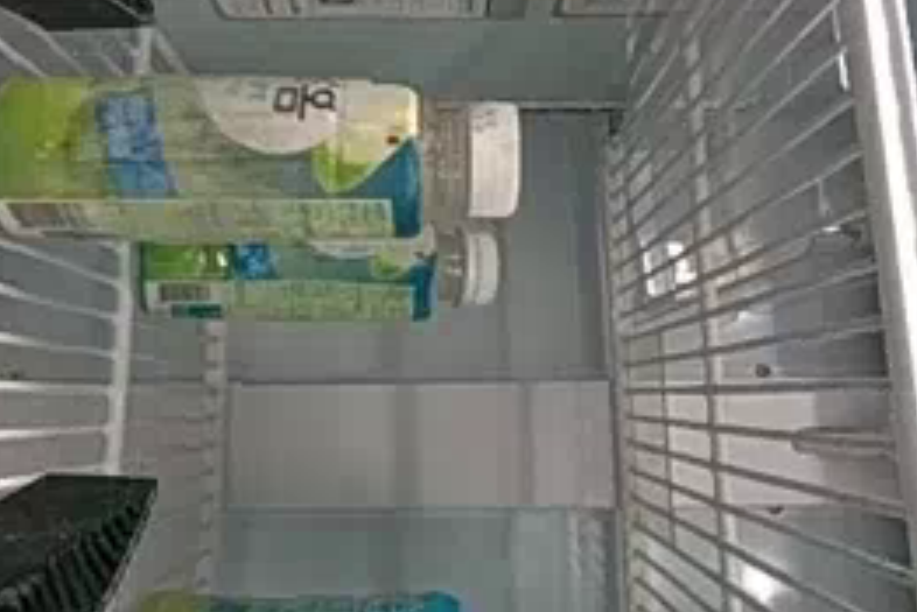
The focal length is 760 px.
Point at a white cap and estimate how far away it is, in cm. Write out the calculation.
Pixel: (491, 117)
Endpoints: (492, 102), (496, 218)
Size in pixels = sqrt((496 - 492)^2 + (218 - 102)^2) = 116 px
Real size ≈ 3.9 cm
Distance = focal length * real size / size in pixels = 760 * 3.9 / 116 = 25.6 cm
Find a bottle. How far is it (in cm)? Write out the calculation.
Pixel: (323, 278)
Endpoints: (141, 291), (497, 270)
Size in pixels = sqrt((497 - 141)^2 + (291 - 270)^2) = 357 px
Real size ≈ 17.4 cm
Distance = focal length * real size / size in pixels = 760 * 17.4 / 357 = 37.0 cm
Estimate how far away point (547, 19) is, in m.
0.411
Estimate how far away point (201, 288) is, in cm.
36.6
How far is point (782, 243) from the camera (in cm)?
27.7
